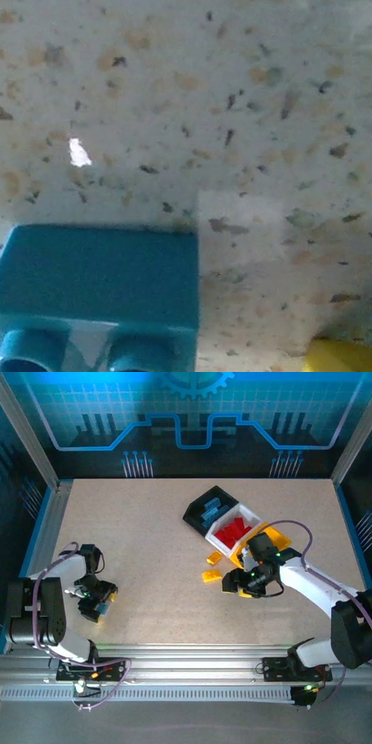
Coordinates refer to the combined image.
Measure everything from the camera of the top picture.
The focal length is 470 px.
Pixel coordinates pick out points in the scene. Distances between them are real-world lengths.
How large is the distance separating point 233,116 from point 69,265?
0.108ft

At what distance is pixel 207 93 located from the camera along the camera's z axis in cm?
6.4

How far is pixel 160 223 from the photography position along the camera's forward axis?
7.7 centimetres

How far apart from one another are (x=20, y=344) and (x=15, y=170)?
27 millimetres

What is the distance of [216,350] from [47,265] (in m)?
0.043

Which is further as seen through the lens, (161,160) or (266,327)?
(266,327)

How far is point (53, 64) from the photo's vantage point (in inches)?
2.42

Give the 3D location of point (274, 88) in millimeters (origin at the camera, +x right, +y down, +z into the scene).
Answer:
(11, -13, 63)

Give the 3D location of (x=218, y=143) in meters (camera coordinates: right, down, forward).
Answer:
(0.005, -0.006, 0.068)

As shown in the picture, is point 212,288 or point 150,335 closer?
point 150,335

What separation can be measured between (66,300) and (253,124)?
36 mm

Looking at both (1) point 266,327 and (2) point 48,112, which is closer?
(2) point 48,112

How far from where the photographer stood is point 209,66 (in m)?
0.062

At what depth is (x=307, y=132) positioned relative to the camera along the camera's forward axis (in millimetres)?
67

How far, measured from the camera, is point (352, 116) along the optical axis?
2.58 inches

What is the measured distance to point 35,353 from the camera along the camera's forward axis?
0.061m

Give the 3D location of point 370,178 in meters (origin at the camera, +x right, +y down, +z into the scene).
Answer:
(0.026, -0.001, 0.071)

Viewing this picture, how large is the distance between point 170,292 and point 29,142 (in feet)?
0.101

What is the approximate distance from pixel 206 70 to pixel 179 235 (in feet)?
0.091

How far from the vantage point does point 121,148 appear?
6.9 centimetres

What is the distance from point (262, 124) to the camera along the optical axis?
2.61 inches
